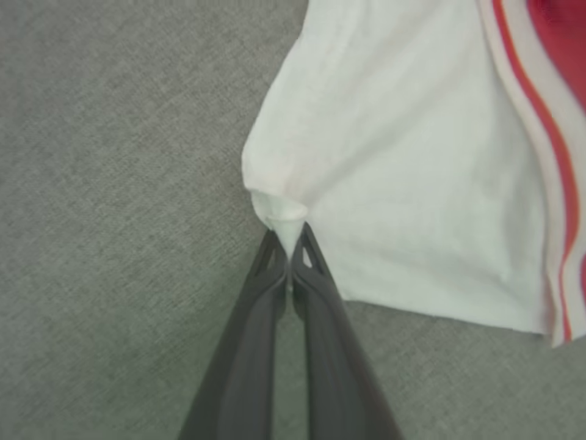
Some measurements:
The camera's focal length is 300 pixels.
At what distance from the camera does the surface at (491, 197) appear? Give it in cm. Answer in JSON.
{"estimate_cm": 11.3}

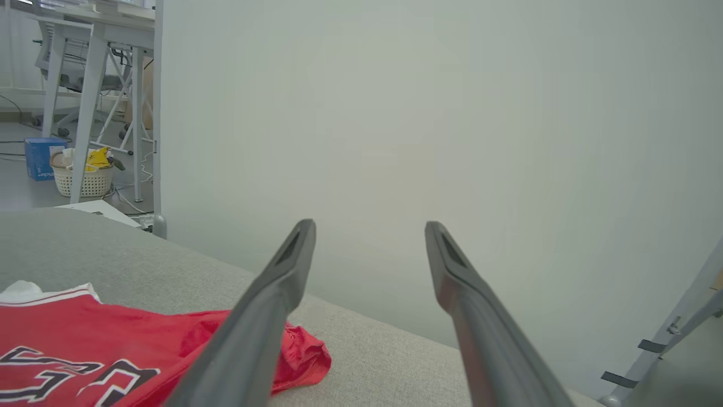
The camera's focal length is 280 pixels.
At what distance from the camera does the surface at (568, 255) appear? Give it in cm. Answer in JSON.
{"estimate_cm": 48.8}

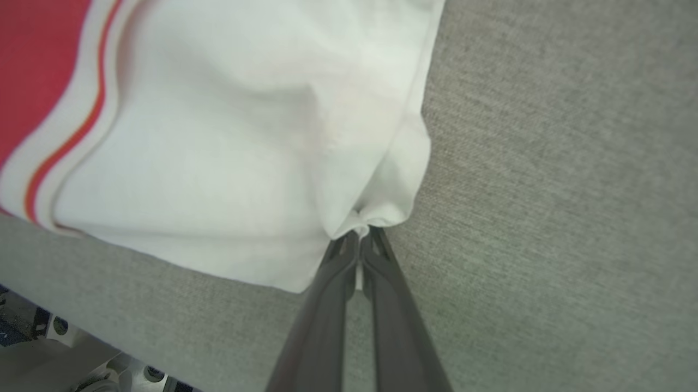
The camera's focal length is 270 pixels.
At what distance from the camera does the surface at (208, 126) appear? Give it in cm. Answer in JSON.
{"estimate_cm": 9.3}

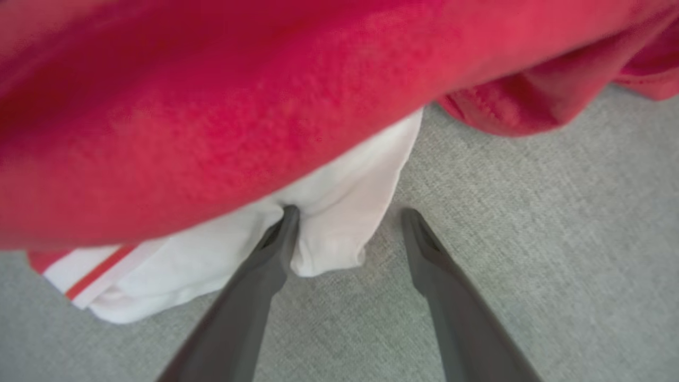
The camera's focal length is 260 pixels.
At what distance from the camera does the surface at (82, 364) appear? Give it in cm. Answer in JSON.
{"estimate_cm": 10.2}

